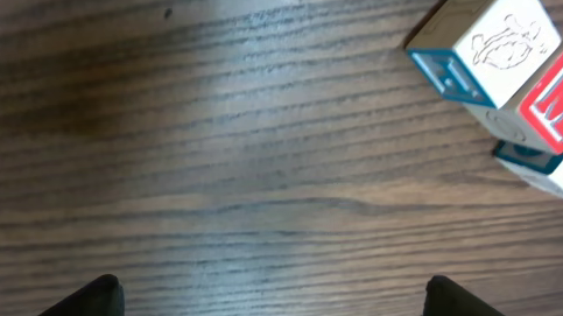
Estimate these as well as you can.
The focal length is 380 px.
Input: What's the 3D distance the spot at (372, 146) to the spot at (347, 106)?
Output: 0.8 inches
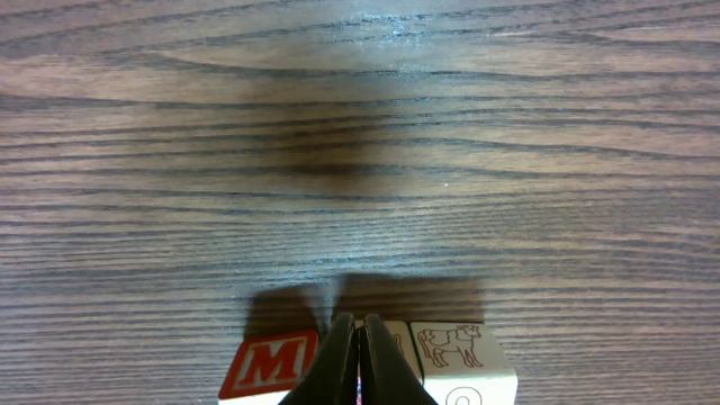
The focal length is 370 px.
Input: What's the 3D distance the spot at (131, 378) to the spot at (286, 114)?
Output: 4.9 inches
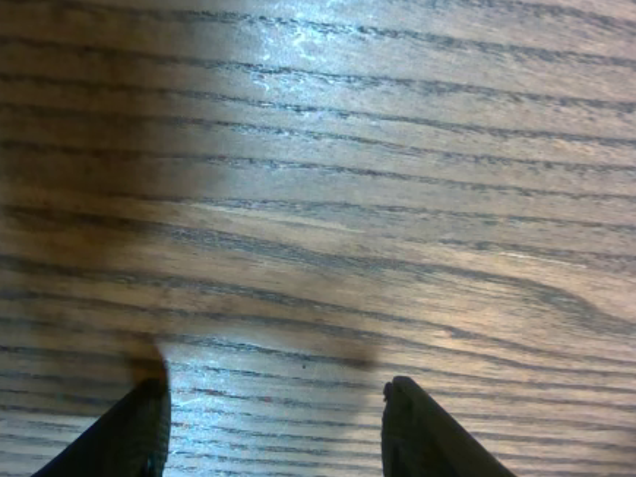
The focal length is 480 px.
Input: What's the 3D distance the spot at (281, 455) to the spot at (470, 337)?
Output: 2.0 inches
